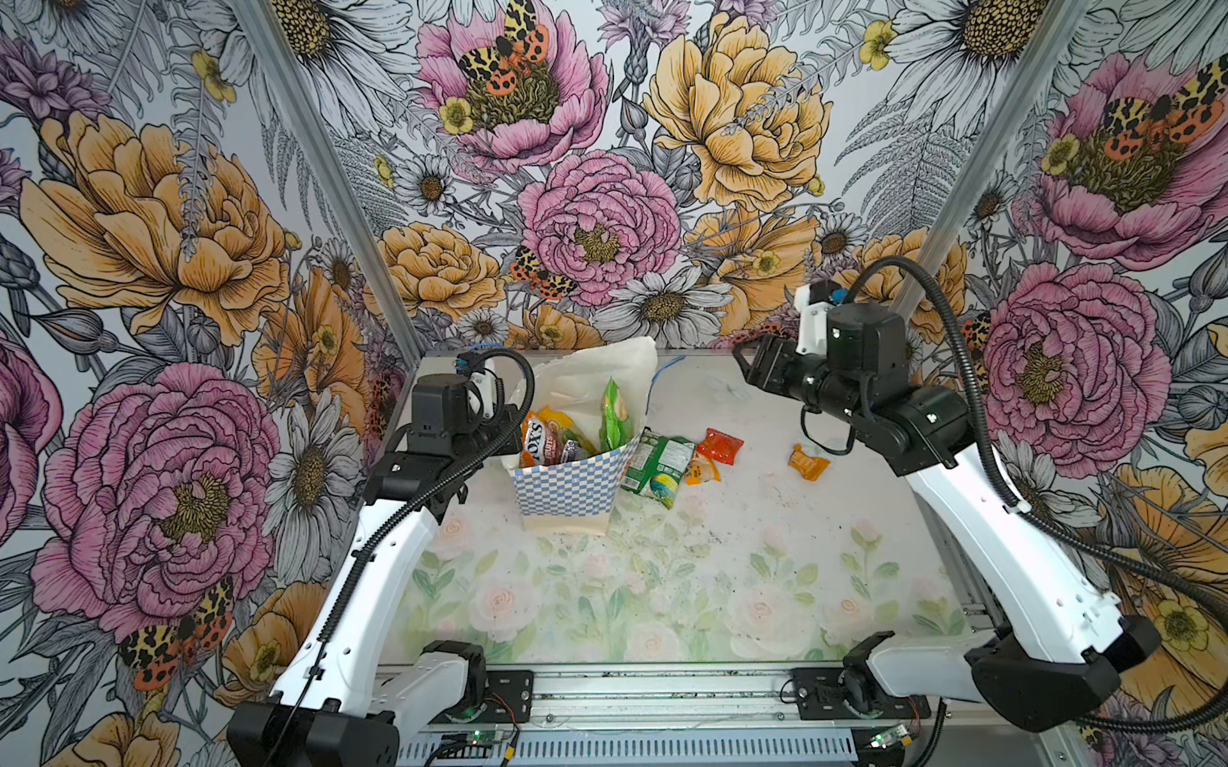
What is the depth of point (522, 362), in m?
0.594
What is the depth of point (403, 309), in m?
1.143
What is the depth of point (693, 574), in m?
0.881
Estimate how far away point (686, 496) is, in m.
0.978
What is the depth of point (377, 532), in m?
0.453
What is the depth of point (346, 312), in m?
0.962
